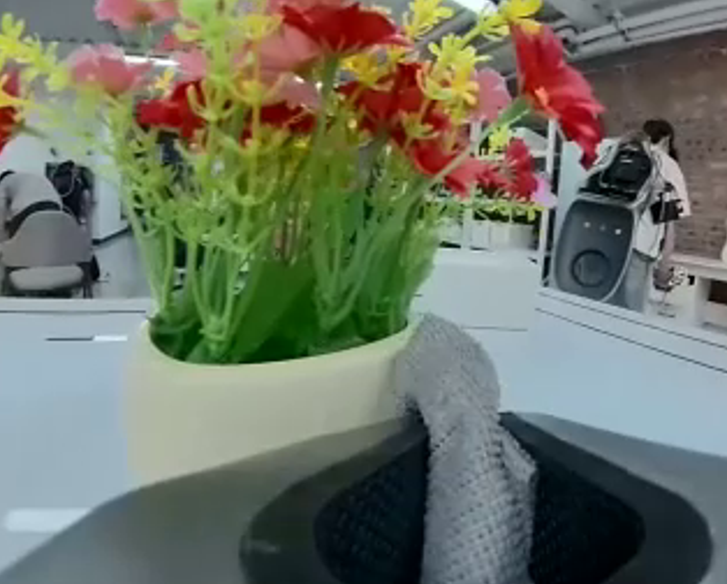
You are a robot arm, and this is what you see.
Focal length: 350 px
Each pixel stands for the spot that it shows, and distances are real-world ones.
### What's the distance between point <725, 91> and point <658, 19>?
From point <725, 91> to point <658, 19> it is 77.3 cm.

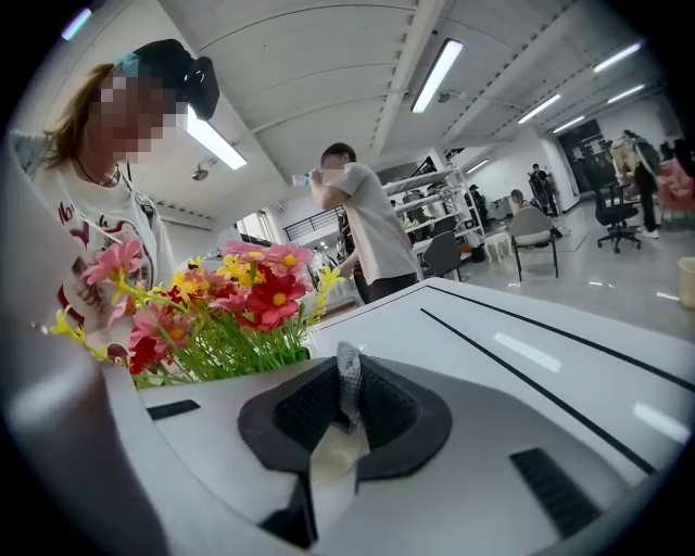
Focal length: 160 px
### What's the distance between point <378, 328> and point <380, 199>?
From point <378, 328> to point <380, 199> it is 64.8 cm.

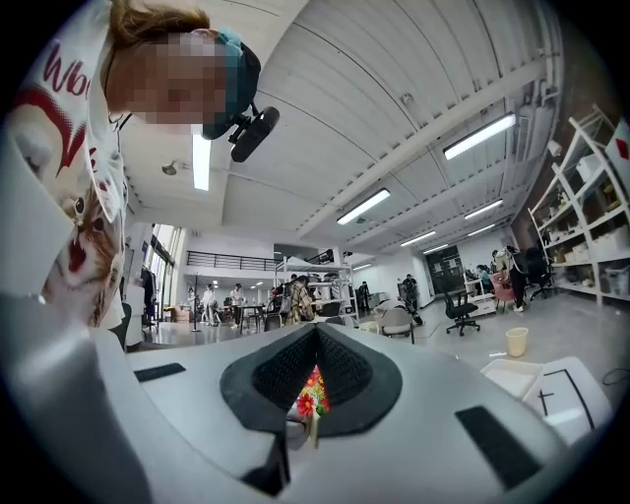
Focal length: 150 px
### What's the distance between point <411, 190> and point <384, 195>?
From point <411, 190> to point <384, 195> it is 109.3 cm.

